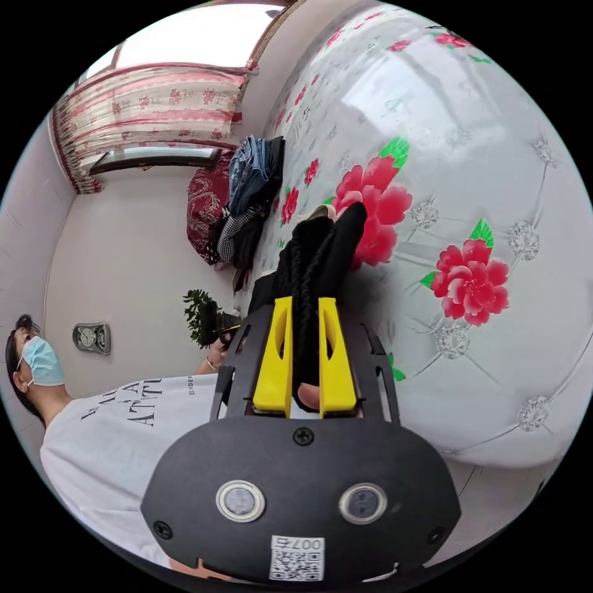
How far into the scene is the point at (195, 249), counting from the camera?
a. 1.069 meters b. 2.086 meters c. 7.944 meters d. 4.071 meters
b.
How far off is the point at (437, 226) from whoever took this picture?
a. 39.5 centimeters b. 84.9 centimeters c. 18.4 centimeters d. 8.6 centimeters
c.
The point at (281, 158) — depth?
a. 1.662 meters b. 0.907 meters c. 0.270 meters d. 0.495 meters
b.
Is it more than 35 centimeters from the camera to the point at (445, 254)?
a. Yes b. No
b.
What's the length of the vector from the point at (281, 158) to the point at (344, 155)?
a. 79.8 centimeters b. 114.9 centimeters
a.
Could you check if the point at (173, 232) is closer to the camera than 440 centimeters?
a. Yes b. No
a.
